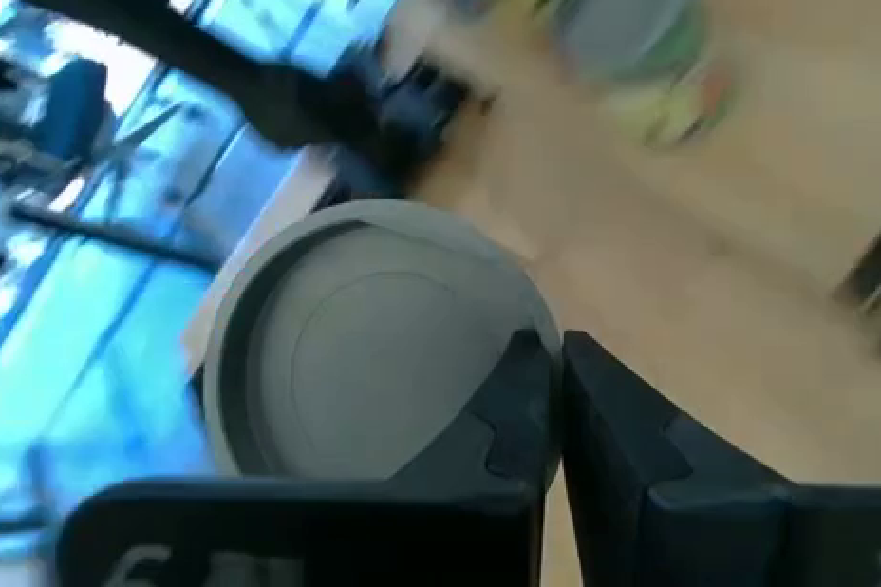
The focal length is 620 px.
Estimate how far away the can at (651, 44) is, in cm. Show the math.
Real size ≈ 5.4 cm
Endpoints: (599, 86), (701, 4)
Size in the image = √((701 − 599)² + (86 − 4)²) = 131 px
Distance from the camera = focal length × real size ÷ size in the image = 620 × 5.4 ÷ 131 = 25.6 cm
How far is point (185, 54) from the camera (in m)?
0.459
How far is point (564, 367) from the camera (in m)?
0.092
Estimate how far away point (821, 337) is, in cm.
39.3
